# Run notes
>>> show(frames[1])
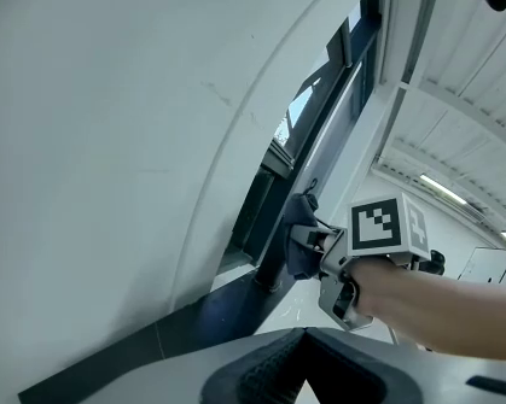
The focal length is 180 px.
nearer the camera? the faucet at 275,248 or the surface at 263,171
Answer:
the faucet at 275,248
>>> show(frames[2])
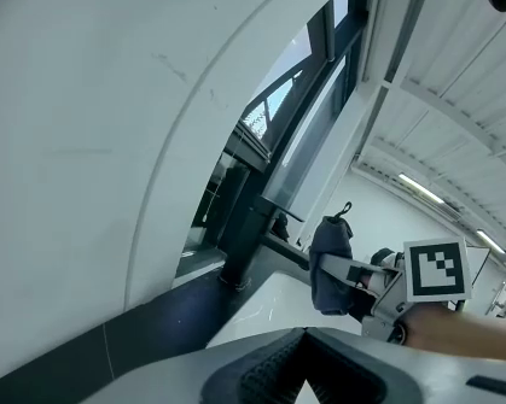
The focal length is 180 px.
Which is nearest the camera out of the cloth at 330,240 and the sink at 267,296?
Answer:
the cloth
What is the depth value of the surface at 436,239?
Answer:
11.7 cm
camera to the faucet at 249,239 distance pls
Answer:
33.1 cm
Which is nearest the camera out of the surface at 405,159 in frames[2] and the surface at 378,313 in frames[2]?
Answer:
the surface at 378,313 in frames[2]
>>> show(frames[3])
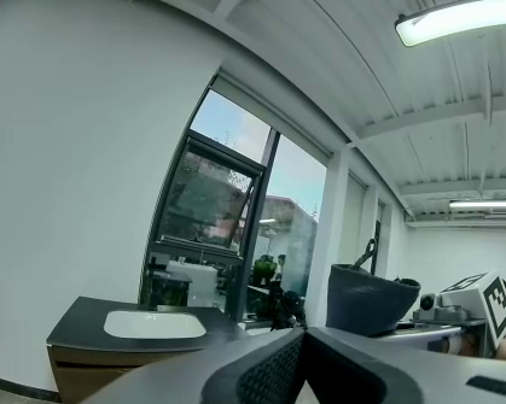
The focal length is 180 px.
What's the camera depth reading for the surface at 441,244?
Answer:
242.9 cm
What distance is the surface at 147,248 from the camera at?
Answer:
120.7 cm
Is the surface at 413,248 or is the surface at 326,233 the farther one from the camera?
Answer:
the surface at 413,248
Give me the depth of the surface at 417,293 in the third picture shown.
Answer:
8.7 cm
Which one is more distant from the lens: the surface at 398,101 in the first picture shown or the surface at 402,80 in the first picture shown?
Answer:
the surface at 398,101 in the first picture shown
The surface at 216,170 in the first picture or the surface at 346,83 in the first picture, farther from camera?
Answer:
the surface at 346,83 in the first picture
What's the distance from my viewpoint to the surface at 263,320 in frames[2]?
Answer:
31.7 cm
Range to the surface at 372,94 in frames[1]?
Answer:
167.1 cm
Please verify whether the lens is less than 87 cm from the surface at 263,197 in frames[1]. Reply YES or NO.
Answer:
NO
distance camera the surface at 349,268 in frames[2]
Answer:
19.1 cm
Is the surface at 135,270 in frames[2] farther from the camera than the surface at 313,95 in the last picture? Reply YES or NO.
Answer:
NO
